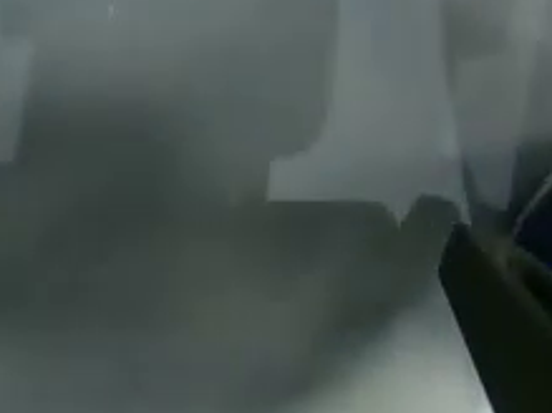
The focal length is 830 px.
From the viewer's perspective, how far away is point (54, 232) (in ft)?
0.423

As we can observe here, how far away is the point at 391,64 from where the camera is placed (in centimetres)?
14.4

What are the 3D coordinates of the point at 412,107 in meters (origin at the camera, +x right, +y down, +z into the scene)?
(0.021, -0.016, 0.144)

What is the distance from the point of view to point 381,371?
141 mm

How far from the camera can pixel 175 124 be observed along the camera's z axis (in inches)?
5.30

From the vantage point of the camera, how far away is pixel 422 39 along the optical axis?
5.70 inches

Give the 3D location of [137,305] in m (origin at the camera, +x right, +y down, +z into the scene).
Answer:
(-0.022, 0.016, 0.132)

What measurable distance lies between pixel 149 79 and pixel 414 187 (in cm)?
4.6

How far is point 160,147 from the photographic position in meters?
0.134

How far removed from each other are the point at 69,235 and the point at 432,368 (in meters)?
0.063

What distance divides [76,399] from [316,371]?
0.129 feet

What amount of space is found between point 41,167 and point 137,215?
0.017 metres

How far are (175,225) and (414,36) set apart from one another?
0.049m

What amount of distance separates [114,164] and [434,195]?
52mm

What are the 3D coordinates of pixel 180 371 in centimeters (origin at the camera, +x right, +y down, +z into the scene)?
(-1.5, 2.7, 13.3)

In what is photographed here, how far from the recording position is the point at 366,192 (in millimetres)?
142

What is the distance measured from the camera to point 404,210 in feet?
0.472

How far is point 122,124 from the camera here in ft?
0.435
